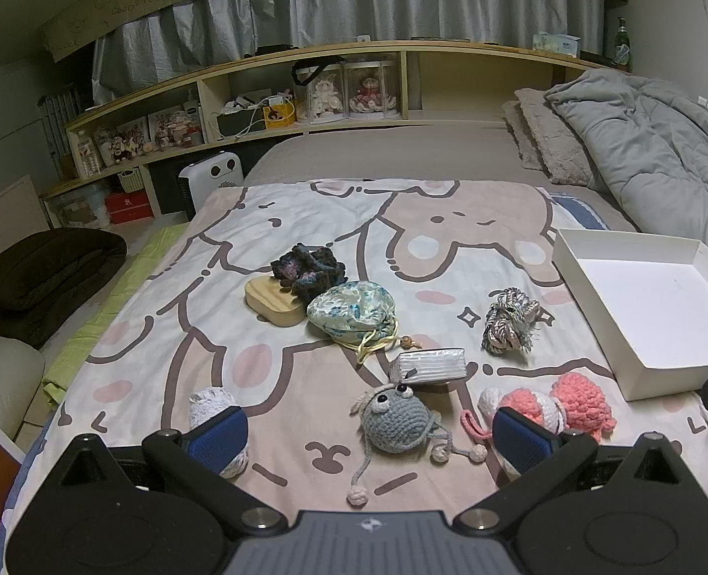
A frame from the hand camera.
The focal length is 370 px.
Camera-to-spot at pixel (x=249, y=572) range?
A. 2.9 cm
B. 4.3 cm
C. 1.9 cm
B. 4.3 cm
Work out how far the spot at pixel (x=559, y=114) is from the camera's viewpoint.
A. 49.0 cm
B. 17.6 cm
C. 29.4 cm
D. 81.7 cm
D. 81.7 cm
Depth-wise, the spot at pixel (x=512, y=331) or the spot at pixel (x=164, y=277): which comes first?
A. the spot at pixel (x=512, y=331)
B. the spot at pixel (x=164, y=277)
A. the spot at pixel (x=512, y=331)
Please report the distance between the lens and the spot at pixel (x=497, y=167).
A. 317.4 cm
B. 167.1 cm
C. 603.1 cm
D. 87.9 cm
D. 87.9 cm
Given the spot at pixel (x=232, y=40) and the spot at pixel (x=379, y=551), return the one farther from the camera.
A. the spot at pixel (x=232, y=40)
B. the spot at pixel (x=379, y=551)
A. the spot at pixel (x=232, y=40)
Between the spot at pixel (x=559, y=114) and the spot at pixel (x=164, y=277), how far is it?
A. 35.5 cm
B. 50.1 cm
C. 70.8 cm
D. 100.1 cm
D. 100.1 cm
